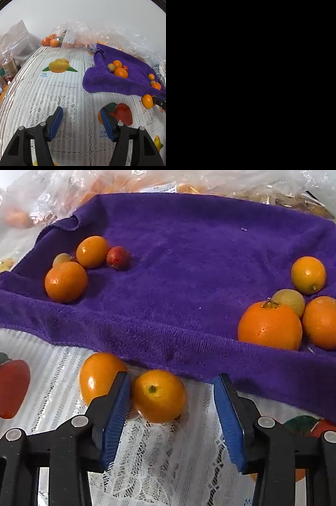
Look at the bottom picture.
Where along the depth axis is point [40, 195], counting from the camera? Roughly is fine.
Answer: Around 27 centimeters
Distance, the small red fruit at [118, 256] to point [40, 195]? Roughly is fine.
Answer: Around 24 centimeters
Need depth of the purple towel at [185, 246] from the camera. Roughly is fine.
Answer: Around 23 centimeters
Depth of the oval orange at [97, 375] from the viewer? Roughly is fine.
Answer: Around 12 centimeters
